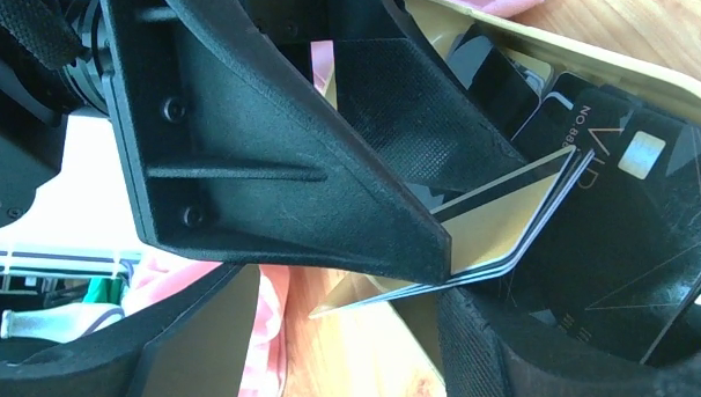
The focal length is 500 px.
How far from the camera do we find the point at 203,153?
0.13 meters

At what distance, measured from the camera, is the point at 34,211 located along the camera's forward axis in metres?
0.66

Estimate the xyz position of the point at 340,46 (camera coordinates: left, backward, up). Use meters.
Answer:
(0.003, -0.168, 0.051)

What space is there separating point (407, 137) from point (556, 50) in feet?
0.18

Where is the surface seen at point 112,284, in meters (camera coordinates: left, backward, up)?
(0.433, -0.912, -0.156)

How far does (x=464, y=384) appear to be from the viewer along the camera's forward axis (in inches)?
3.81

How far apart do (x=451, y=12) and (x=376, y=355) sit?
0.533ft

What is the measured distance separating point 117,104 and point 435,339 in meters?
0.12

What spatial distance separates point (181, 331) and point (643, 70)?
10.8 cm

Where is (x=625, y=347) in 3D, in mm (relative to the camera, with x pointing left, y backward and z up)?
(-70, -125, -38)

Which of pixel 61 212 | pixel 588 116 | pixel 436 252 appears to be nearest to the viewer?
pixel 436 252

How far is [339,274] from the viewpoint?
286 millimetres

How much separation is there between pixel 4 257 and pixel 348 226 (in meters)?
0.76

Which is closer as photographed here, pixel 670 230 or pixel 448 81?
pixel 670 230

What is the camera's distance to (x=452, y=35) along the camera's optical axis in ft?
0.66

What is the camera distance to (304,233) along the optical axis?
12.4 cm

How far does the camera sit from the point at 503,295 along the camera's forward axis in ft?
0.52

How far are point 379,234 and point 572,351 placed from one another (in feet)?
0.16

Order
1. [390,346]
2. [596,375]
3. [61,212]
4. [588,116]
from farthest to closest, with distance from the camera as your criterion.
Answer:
[61,212], [390,346], [588,116], [596,375]

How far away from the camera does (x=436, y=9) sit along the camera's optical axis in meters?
0.19

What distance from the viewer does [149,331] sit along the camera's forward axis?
8.6 cm

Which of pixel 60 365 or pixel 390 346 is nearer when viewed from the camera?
pixel 60 365

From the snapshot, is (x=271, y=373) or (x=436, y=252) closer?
(x=436, y=252)
